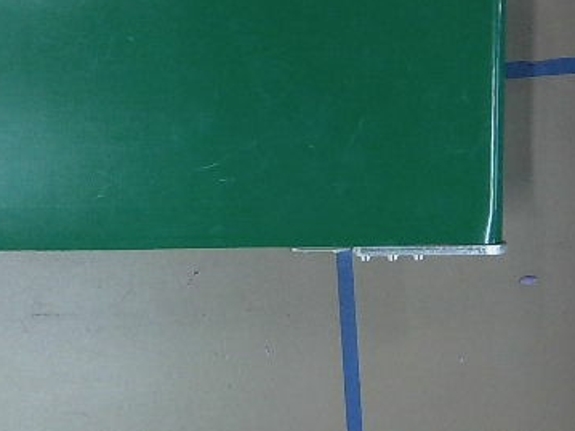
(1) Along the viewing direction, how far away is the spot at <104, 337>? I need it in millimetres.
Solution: 469 mm
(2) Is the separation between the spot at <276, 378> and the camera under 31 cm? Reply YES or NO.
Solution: NO
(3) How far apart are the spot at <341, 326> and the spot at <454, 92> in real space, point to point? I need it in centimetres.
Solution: 16.9 cm
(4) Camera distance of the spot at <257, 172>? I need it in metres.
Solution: 0.382 m
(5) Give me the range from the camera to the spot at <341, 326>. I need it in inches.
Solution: 18.4 in
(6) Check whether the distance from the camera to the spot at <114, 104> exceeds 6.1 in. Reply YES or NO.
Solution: YES
